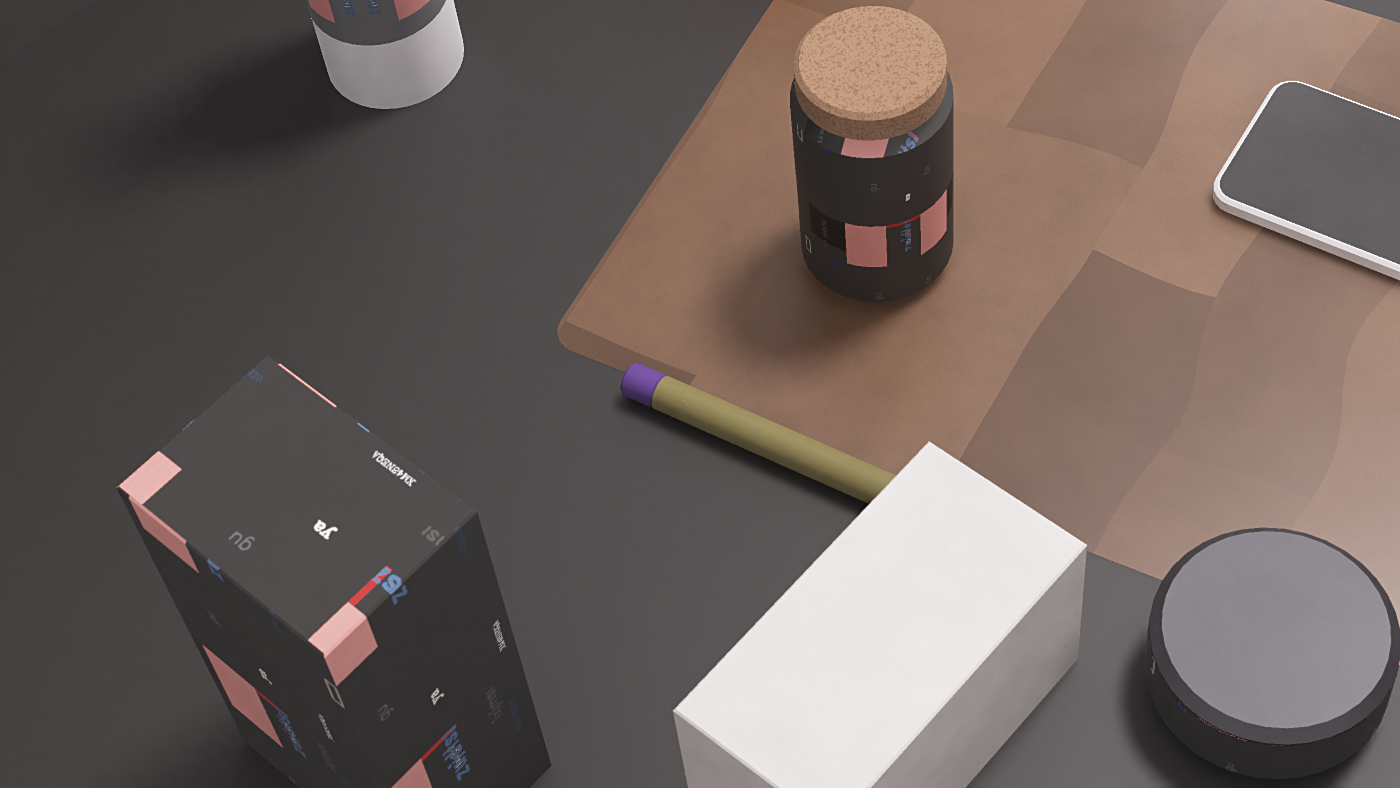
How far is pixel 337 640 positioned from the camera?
738 millimetres

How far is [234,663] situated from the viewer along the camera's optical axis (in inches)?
32.78

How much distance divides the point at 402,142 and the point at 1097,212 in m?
0.292

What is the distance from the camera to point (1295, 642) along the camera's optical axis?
864mm

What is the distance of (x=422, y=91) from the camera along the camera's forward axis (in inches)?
42.53

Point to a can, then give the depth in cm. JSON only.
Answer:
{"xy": [1271, 653], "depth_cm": 86.3}

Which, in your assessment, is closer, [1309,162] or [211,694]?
[211,694]

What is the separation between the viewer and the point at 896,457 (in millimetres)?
962

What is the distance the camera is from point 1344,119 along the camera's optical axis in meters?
1.026

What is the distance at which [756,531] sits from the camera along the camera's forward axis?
949 millimetres

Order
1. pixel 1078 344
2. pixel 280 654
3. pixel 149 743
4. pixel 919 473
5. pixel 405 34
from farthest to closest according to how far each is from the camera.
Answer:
pixel 405 34 > pixel 1078 344 > pixel 149 743 > pixel 919 473 > pixel 280 654

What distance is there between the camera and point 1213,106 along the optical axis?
1047 mm

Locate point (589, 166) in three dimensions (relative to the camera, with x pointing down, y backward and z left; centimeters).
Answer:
(-9.5, -105.6, 4.6)

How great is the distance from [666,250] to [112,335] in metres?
0.227

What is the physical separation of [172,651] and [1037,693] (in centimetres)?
31.8

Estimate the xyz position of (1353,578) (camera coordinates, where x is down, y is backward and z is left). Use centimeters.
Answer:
(6.4, -87.6, -22.6)

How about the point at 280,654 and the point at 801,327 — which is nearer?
the point at 280,654

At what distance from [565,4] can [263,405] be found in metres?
0.374

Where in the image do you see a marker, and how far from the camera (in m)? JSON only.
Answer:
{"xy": [755, 433], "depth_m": 0.958}
